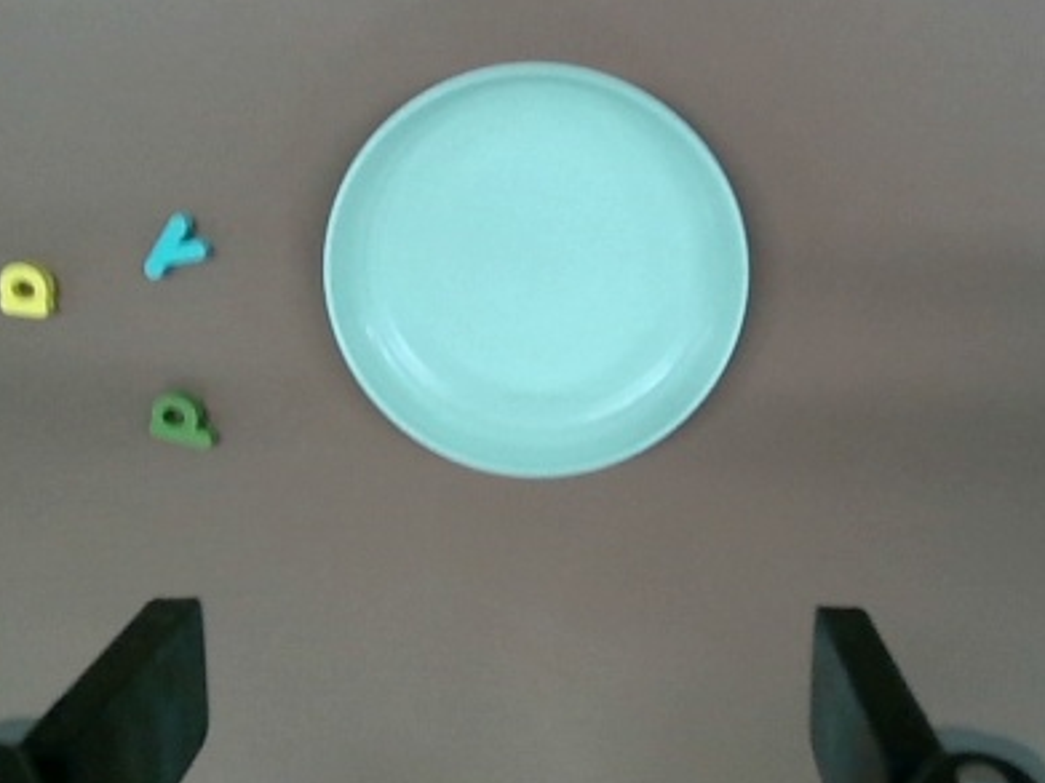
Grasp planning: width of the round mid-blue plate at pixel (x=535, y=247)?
The round mid-blue plate at pixel (x=535, y=247): about 0.197 meters.
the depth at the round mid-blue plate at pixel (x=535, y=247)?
The camera is 0.501 meters from the round mid-blue plate at pixel (x=535, y=247).
